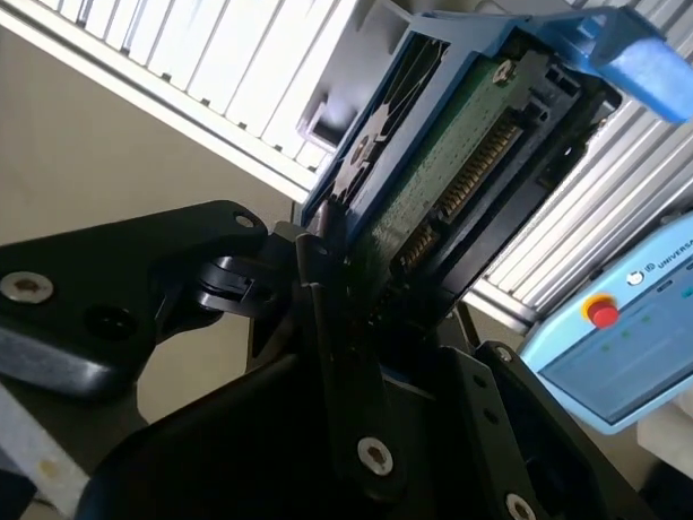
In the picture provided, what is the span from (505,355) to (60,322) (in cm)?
10.0

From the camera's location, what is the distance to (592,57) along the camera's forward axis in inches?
3.27

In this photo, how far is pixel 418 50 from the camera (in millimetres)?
166

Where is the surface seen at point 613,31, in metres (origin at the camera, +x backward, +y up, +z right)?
(-0.081, 0.042, 0.049)

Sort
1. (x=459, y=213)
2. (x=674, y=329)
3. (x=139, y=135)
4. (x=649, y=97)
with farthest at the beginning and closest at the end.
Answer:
1. (x=674, y=329)
2. (x=139, y=135)
3. (x=459, y=213)
4. (x=649, y=97)

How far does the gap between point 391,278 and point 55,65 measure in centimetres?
45.8

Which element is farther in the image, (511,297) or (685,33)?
(511,297)

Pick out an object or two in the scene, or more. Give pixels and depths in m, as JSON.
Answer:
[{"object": "light blue teach pendant", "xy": [629, 332], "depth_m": 0.517}]

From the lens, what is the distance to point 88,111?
1.429 feet

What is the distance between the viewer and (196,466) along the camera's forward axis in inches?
2.39

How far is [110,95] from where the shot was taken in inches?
16.83

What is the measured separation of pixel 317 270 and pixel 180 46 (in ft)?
1.257

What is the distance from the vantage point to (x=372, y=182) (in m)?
0.142

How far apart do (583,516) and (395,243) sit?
0.069 meters

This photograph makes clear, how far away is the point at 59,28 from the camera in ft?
1.307

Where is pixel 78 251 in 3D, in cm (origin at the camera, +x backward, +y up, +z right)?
(-7.8, 0.1, -4.7)

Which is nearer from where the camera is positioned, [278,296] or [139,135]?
[278,296]

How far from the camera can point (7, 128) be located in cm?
45.2
